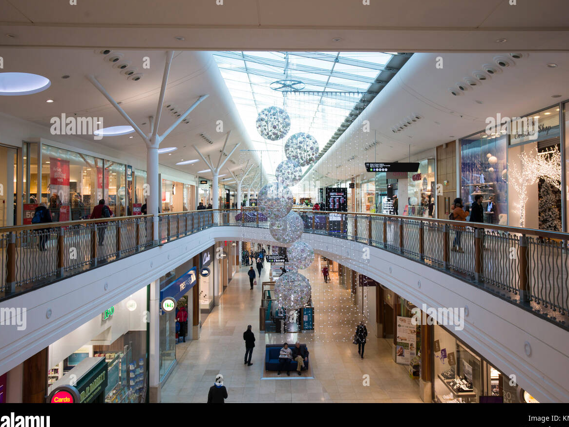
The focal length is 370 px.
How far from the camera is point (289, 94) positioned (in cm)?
1532

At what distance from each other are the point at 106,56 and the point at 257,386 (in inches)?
401

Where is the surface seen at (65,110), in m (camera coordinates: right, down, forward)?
(-6.33, -2.99, 10.82)

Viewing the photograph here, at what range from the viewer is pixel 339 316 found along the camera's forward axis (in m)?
20.4

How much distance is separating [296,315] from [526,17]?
15432 mm

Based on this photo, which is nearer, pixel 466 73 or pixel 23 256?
pixel 23 256

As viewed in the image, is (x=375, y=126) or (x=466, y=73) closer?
(x=466, y=73)

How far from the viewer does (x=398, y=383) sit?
11.9 metres

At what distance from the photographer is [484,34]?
4266 mm

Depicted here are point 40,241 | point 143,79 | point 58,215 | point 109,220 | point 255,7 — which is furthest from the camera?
point 58,215

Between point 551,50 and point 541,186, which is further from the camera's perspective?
point 541,186

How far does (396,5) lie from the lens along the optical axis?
12.3ft

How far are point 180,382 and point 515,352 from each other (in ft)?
36.4

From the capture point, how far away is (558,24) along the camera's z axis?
13.2 feet

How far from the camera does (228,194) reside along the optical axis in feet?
158

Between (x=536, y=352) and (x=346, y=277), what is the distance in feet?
78.1

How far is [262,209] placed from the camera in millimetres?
9243

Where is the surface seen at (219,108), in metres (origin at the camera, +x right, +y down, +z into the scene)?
(-2.81, -4.57, 16.06)

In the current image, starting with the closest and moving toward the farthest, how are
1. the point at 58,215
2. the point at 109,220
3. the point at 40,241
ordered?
1. the point at 40,241
2. the point at 109,220
3. the point at 58,215

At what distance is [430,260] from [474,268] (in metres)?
1.74

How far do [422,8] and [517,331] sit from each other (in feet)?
12.3

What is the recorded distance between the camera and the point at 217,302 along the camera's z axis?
77.1 feet

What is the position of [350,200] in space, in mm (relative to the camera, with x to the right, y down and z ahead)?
(6405, -1299, 35504)
